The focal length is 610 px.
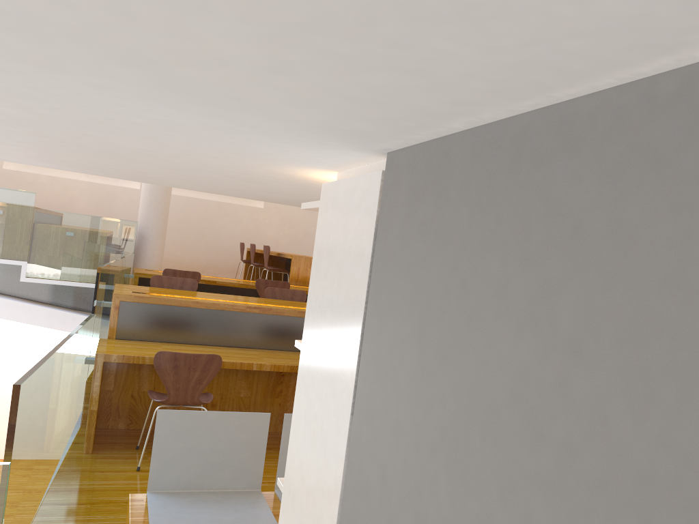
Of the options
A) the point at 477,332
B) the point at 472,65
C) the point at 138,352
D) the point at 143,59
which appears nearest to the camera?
the point at 472,65

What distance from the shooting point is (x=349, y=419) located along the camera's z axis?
3.47 feet

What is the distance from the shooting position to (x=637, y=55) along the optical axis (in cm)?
47

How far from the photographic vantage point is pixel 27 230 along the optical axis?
261 inches

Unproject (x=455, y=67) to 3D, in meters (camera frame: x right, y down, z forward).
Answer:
(0.10, -0.18, 0.56)

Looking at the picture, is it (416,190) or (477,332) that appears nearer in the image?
(477,332)

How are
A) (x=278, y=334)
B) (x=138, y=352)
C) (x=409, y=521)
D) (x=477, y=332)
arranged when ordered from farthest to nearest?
1. (x=278, y=334)
2. (x=138, y=352)
3. (x=409, y=521)
4. (x=477, y=332)

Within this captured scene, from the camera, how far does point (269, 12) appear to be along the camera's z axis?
48cm

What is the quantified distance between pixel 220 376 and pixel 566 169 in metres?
4.02

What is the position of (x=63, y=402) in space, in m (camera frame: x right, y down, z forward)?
(-1.49, 0.73, 3.16)

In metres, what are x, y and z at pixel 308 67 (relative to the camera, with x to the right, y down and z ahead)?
(-0.04, -0.20, 0.61)

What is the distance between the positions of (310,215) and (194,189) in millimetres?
9279

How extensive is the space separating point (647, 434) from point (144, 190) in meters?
9.06

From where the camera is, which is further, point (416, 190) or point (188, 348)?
point (188, 348)

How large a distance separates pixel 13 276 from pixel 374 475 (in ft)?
23.0

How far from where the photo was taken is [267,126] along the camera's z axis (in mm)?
944

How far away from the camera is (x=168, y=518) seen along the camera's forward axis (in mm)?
2194

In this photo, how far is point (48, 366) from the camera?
261 centimetres

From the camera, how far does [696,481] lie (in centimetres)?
43

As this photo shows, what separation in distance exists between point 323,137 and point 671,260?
24.1 inches

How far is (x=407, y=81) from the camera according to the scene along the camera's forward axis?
62cm

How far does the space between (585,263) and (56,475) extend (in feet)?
11.2
